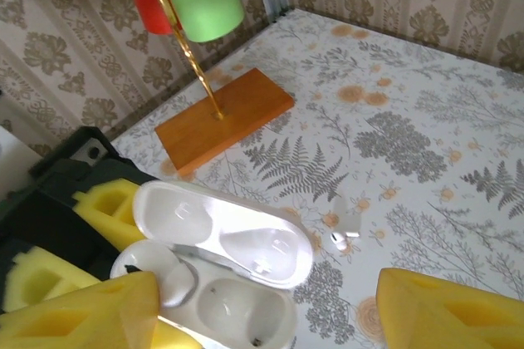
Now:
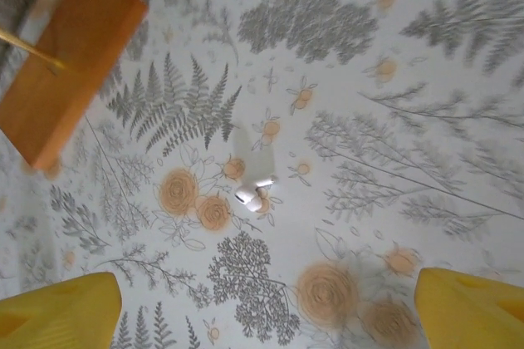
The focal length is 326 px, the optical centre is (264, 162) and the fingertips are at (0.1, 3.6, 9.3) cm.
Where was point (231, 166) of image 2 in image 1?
[328, 218]
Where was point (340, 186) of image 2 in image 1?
[403, 252]
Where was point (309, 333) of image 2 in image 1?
[359, 340]
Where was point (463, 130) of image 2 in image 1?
[490, 243]
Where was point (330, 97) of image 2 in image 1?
[408, 198]
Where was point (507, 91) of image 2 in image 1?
[520, 230]
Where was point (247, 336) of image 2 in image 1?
[311, 331]
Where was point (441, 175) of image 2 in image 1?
[471, 265]
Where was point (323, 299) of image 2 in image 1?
[375, 320]
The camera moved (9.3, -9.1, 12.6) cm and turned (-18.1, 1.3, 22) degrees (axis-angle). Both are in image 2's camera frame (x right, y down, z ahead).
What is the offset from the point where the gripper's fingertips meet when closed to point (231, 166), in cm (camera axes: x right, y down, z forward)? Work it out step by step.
In image 1: (328, 218)
Lens distortion: small
With the camera's turn undone = (328, 218) rotated by (18.1, -1.3, -22) degrees = (318, 90)
Disparity in x = 318 - 231 = 87 px
Pixels from centre = 318 - 264 = 54 px
Depth = (focal length * move right - pixels from centre * move ahead) / disparity = (326 * 9.3 - 54 * 12.6) / 87 = (3031.8 - 680.4) / 87 = 2351.4 / 87 = 27.0 cm
Right of the camera = (x - centre x) * depth / focal length = (231 - 264) * 27.0 / 326 = -2.7 cm
Down from the camera = (y - centre y) * depth / focal length = (166 - 162) * 27.0 / 326 = 0.3 cm
Offset = (right, down, depth) - fingertips = (-2.7, 0.3, 27.0) - (0.1, 3.6, 9.3) = (-2.8, -3.3, 17.7) cm
If I closed now, would that point be between the fingertips? no
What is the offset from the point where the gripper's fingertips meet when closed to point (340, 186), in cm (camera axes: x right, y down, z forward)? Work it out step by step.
In image 1: (403, 252)
Lens distortion: small
With the camera's turn undone = (403, 252) rotated by (18.1, -1.3, -22) degrees = (397, 93)
Disparity in y = 93 - 186 = -93 px
Pixels from centre = 93 - 162 = -69 px
Depth = (focal length * move down - pixels from centre * move ahead) / disparity = (326 * (-9.1) - (-69) * 12.6) / (-93) = (-2966.6 - (-869.4)) / (-93) = -2097.2 / (-93) = 22.6 cm
Right of the camera = (x - centre x) * depth / focal length = (340 - 264) * 22.6 / 326 = 5.3 cm
Down from the camera = (y - centre y) * depth / focal length = (186 - 162) * 22.6 / 326 = 1.7 cm
Offset = (right, down, depth) - fingertips = (5.3, 1.7, 22.6) - (0.1, 3.6, 9.3) = (5.2, -1.9, 13.3) cm
If I closed now, would that point be between the fingertips? no
